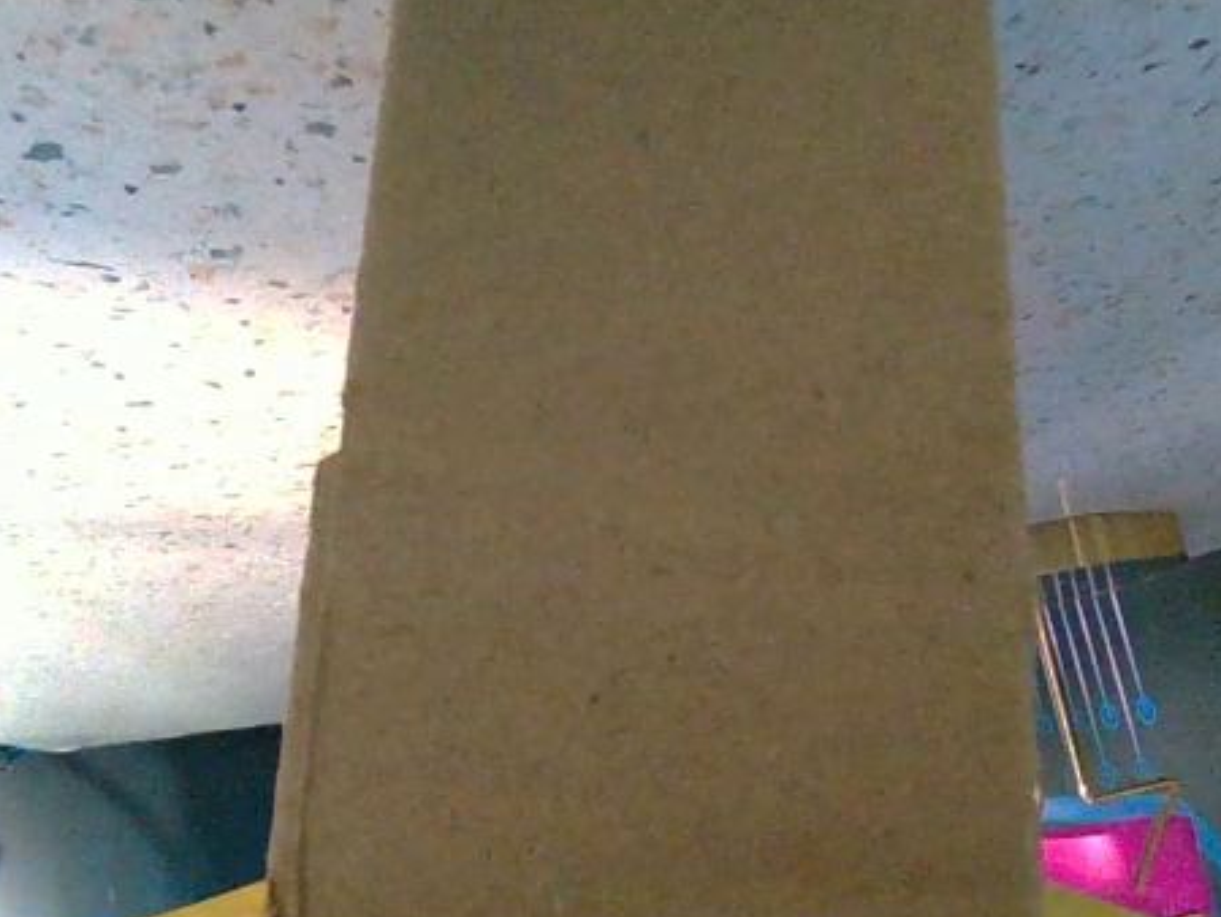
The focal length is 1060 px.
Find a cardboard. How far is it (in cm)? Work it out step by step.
Pixel: (652, 866)
Edge pixels: (316, 511), (1021, 511)
Apparent span = 1021 - 316 = 705 px
Actual span ≈ 4.2 cm
Distance from the camera = focal length × actual span / apparent span = 1060 × 4.2 / 705 = 6.3 cm
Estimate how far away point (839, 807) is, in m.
0.06
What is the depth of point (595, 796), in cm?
6.0
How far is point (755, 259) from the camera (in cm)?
6.6
